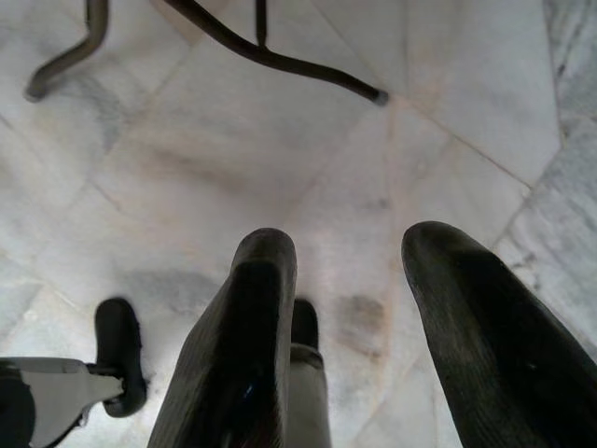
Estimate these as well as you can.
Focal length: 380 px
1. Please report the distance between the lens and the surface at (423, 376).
In this image, the depth of the surface at (423, 376) is roughly 61.5 centimetres.
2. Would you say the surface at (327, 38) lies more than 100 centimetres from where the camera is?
No.
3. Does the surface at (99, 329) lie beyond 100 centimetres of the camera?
No.
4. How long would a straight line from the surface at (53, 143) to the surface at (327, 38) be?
The distance of the surface at (53, 143) from the surface at (327, 38) is about 50.3 centimetres.
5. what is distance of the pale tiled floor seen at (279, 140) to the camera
The range from the camera to the pale tiled floor seen at (279, 140) is 63.8 centimetres.
